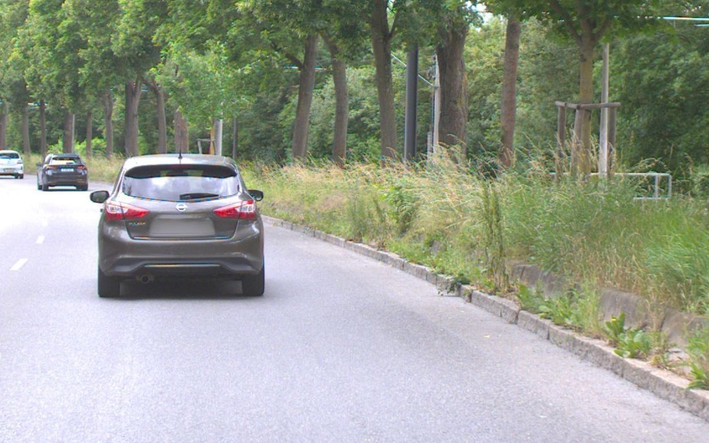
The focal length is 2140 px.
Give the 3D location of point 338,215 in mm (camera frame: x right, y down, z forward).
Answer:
(-313, -110, 41193)

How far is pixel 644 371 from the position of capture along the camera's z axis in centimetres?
1462

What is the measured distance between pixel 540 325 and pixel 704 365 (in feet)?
17.2

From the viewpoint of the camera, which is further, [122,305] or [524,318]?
[122,305]

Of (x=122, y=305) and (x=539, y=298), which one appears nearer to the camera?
(x=539, y=298)

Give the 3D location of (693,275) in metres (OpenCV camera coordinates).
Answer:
(2.46, 0.39, 15.65)

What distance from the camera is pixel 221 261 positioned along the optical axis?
2147 centimetres

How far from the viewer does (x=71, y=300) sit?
21807 millimetres

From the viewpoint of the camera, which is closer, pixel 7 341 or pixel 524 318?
pixel 7 341

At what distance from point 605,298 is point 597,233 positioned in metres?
3.10

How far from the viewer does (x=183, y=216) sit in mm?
21549

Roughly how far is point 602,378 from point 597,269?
4.37 meters

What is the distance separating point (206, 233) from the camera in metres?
21.6

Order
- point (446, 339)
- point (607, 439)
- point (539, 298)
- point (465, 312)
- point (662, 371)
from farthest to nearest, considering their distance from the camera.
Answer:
1. point (465, 312)
2. point (539, 298)
3. point (446, 339)
4. point (662, 371)
5. point (607, 439)

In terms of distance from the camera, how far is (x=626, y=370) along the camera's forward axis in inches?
601

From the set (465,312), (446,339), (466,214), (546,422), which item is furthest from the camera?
(466,214)

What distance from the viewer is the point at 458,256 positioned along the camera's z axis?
25.6m

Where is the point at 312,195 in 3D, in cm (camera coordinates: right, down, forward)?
(-95, -58, 4853)

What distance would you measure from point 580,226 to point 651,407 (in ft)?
24.6

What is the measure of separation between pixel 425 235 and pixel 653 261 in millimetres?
12843

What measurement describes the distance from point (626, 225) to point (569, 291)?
3.99 feet

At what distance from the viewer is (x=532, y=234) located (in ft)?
75.0

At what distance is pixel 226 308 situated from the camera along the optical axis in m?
21.0
